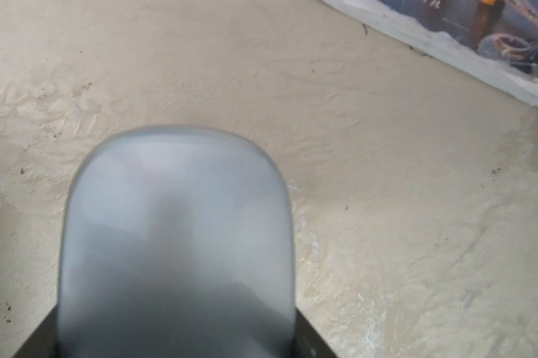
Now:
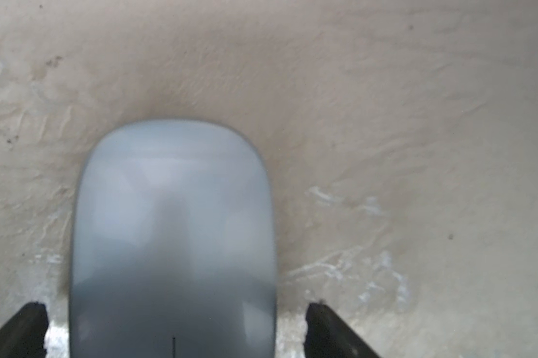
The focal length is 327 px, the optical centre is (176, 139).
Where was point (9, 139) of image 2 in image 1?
[55, 134]
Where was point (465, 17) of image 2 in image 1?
[346, 65]
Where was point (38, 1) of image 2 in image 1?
[79, 48]
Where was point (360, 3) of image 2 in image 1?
[280, 55]
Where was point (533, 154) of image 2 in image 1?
[397, 153]
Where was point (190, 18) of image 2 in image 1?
[174, 61]
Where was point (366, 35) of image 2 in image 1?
[284, 75]
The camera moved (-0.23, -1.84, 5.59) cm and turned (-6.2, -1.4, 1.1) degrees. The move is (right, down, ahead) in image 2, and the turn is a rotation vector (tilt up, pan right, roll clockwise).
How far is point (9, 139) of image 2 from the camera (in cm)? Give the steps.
In image 1: (55, 134)
Lens distortion: small
Without the rotation = (55, 134) rotated by (6.2, 1.4, -1.1) degrees = (63, 101)
Parallax in x = 63 - 9 = 54 px
Pixels from centre = 63 - 176 = -113 px
Depth = (focal length × move right - pixels from centre × move ahead) / parallax = (327 × (-0.23) - (-113) × 5.59) / 54 = (-75.21 - (-631.67)) / 54 = 556.46 / 54 = 10.3 cm
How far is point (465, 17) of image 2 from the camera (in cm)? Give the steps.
In image 1: (346, 65)
Lens distortion: small, but non-square pixels can throw off triangulation
Depth by eye ≈ 10.5 cm
